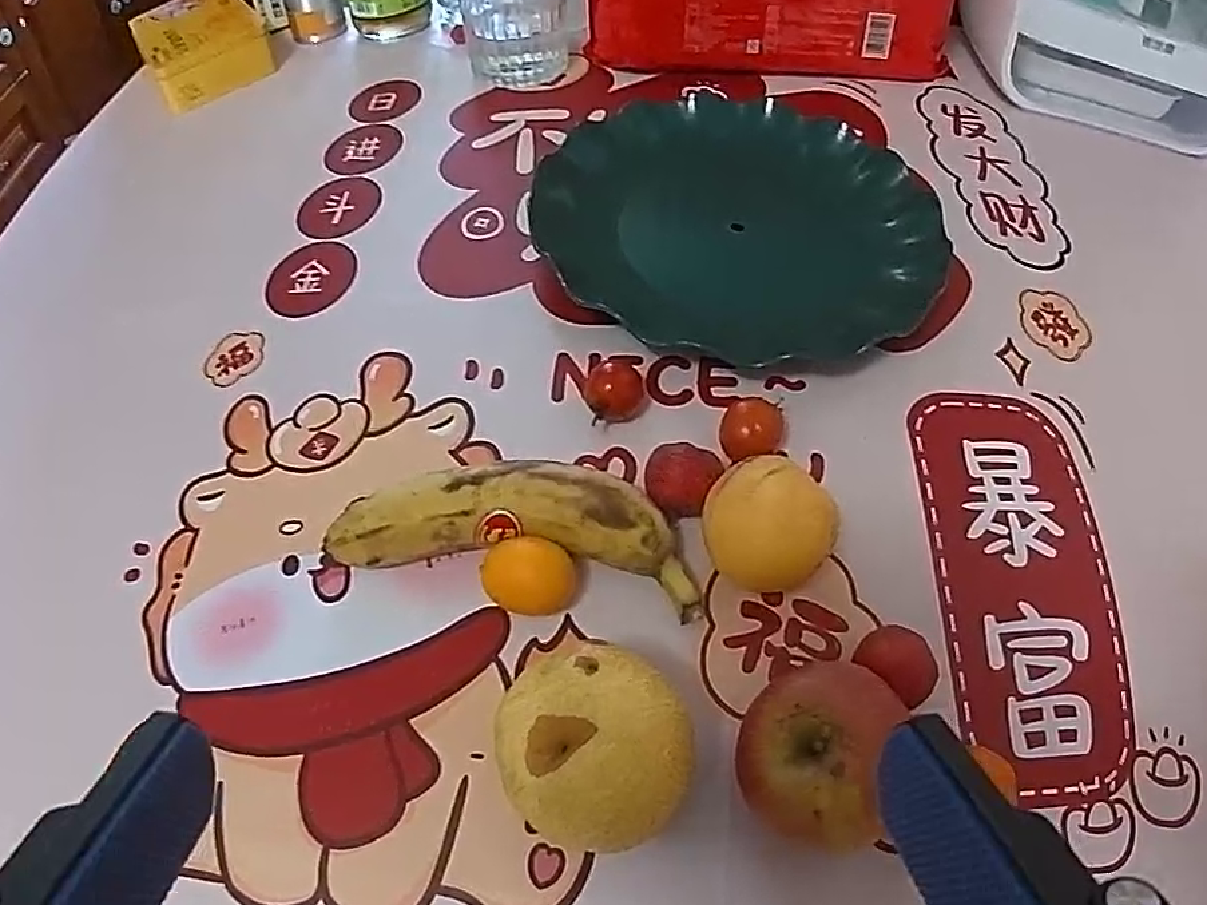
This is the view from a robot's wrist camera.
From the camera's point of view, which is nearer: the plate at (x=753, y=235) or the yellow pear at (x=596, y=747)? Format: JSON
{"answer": "yellow pear"}

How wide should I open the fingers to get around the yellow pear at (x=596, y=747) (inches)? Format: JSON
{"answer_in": 2.6}

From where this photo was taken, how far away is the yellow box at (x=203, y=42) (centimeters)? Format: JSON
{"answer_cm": 57.1}

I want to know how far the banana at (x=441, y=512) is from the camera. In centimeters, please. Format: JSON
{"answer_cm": 32.7}

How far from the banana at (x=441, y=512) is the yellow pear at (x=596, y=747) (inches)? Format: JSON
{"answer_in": 4.8}

